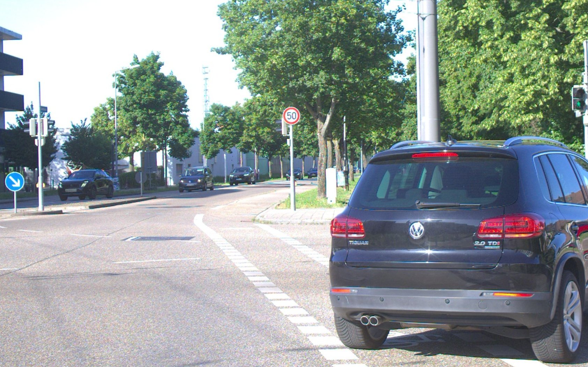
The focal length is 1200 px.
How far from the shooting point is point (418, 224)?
8.24 meters

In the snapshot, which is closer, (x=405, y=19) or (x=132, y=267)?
(x=132, y=267)

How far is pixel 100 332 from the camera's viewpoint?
10.7 m

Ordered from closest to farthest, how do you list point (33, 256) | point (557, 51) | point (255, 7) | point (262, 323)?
point (262, 323)
point (33, 256)
point (557, 51)
point (255, 7)

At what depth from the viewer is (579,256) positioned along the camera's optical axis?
8.76 meters

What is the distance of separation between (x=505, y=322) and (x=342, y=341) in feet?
4.89

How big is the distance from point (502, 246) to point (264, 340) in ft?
8.93

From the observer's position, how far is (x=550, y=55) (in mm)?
30784

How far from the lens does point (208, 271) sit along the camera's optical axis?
643 inches

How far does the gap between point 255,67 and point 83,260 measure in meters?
32.1

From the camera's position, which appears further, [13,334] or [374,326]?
[13,334]

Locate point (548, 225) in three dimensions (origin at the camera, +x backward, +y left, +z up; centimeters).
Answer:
(-825, -175, -28)

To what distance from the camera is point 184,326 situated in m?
11.0

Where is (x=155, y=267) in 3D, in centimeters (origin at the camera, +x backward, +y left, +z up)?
(-1695, 196, -119)

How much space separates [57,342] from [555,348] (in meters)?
4.20

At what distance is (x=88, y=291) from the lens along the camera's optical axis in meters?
14.1

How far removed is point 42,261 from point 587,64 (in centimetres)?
1785

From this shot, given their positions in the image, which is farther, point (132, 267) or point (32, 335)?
point (132, 267)

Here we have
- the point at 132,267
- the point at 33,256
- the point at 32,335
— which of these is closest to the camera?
the point at 32,335

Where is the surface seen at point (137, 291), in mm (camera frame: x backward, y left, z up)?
(-14084, 1848, -1261)

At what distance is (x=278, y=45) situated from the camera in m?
49.1

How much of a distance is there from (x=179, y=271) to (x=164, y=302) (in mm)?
3442

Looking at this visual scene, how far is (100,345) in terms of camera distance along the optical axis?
9.94 metres
